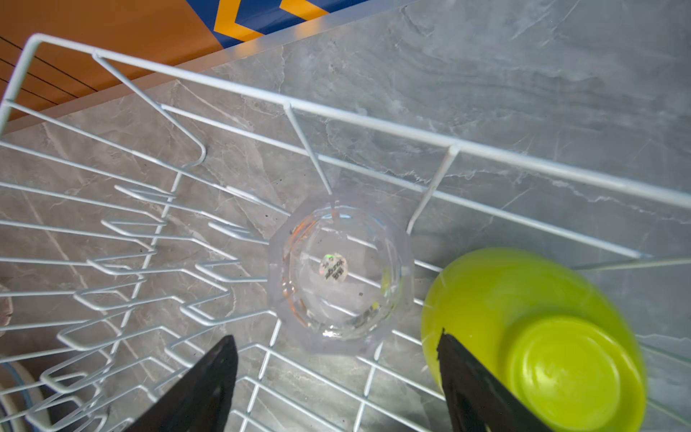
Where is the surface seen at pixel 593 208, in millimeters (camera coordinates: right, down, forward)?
(198, -1, 187)

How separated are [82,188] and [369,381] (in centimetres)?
38.3

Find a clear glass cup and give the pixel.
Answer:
[340, 276]

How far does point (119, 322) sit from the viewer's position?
0.257 metres

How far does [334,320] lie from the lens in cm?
10.5

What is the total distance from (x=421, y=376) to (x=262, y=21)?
14.81 inches

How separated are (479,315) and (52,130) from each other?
515mm

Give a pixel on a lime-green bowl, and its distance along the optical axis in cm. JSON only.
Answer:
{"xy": [524, 318], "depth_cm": 11.7}

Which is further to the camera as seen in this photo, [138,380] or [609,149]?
[138,380]

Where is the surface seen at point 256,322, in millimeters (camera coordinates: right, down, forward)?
(-75, 98, 227)

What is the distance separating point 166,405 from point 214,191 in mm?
221

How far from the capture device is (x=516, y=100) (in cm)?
20.9

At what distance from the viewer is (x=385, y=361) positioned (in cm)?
20.1

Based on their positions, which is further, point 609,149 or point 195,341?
point 195,341

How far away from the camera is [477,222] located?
0.202m

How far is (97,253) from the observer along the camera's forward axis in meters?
0.276

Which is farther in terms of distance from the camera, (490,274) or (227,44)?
(227,44)

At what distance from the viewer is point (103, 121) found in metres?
0.304

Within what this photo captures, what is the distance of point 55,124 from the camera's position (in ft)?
1.055
